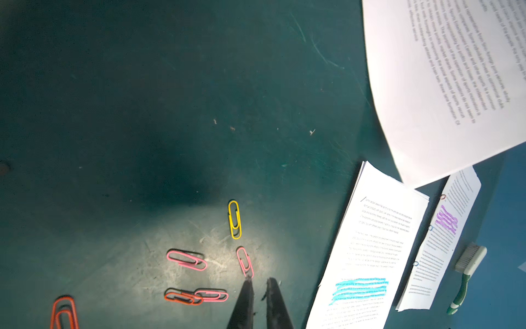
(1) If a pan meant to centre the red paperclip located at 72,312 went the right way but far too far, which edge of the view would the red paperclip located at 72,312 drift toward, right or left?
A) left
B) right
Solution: B
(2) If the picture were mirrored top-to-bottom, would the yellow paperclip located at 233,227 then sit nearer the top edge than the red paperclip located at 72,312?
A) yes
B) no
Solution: B
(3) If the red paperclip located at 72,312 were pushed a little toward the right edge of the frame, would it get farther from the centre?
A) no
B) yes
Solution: A
